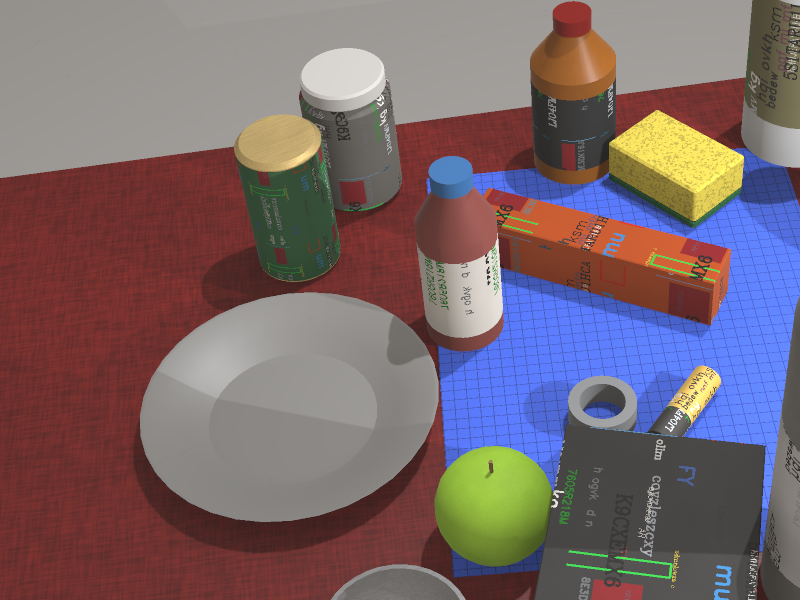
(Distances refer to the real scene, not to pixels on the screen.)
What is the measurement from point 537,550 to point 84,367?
1.258ft

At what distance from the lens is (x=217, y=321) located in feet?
3.567

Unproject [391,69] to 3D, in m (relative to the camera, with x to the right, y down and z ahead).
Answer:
(-0.017, -0.459, 2.864)

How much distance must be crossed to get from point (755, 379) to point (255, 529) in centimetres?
36.7

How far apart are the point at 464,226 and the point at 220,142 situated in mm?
1821

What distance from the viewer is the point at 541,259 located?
109.9cm

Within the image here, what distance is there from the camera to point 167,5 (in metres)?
3.111

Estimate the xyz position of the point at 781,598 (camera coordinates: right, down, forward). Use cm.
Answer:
(23.2, 18.2, 87.7)

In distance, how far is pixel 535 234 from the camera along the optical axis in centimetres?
108.6

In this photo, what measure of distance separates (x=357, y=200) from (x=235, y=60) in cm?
183.4

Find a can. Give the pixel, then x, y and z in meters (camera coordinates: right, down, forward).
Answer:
(288,197), at (-0.083, -0.076, 1.074)

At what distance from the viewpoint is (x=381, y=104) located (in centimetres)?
112.8

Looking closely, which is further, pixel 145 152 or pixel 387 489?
pixel 145 152

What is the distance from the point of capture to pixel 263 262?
113.9 cm

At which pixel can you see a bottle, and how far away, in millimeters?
(573, 98), 1127 millimeters

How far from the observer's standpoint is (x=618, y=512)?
85.1cm

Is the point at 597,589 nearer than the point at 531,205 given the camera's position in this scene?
Yes

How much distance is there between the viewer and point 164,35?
3.030 metres

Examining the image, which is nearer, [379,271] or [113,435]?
[113,435]
